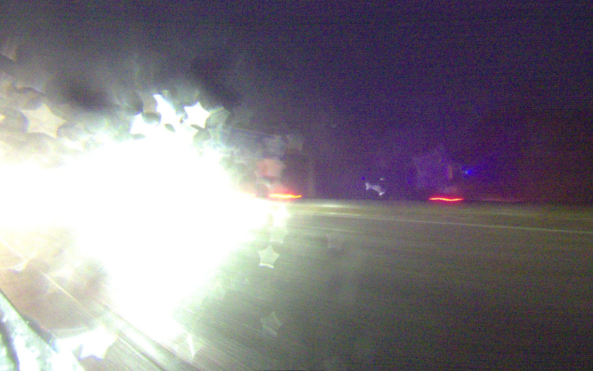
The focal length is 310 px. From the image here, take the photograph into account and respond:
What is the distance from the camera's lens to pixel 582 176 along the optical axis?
31.9 metres

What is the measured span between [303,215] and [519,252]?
33.4 feet

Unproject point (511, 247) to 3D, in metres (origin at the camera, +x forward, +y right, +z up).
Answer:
(7.21, 5.14, -1.43)

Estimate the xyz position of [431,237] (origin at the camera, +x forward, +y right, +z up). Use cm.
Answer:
(871, 396, -145)

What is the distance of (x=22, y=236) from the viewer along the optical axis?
1013cm

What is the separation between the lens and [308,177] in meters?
50.0

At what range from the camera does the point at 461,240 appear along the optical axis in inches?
327

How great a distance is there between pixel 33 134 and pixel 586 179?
43.6 metres

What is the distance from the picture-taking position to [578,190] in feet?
106

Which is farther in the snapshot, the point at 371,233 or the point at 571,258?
the point at 371,233

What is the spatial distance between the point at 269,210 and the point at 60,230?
10724mm

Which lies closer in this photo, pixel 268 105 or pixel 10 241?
pixel 268 105

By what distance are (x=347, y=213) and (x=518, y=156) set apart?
2811 cm

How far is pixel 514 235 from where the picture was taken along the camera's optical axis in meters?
8.69

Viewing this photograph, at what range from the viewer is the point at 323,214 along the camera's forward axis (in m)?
16.6

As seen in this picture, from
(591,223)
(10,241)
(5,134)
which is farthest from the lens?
(591,223)

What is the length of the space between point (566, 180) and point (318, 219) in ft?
102

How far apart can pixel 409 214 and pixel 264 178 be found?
2894 cm

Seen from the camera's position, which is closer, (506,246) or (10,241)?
(506,246)

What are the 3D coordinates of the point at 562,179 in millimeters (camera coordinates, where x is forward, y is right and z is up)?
(31069, 27303, 487)

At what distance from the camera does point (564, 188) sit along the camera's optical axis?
33.2 metres

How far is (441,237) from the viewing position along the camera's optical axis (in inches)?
347

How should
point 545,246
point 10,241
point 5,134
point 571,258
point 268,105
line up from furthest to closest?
point 10,241, point 545,246, point 571,258, point 5,134, point 268,105
